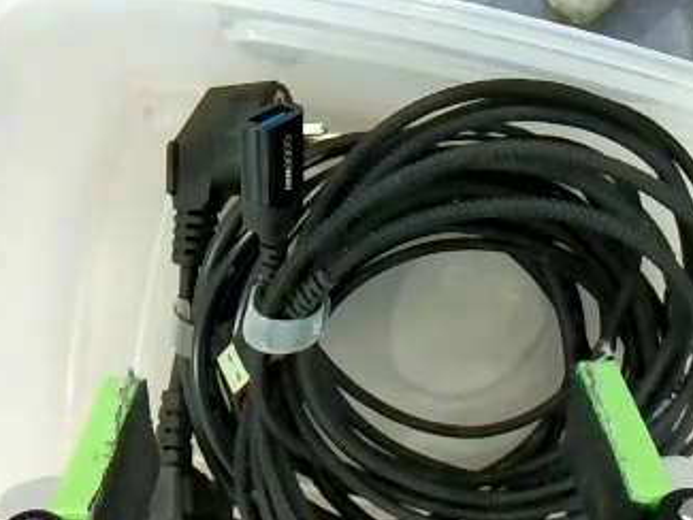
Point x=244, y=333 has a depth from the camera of 216 millimetres.
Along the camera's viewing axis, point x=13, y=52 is 188 millimetres out.
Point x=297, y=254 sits 212 millimetres from the camera.
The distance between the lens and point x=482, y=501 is 236 millimetres.
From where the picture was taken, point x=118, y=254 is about 278 millimetres away.
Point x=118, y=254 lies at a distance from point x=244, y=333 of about 86 millimetres.
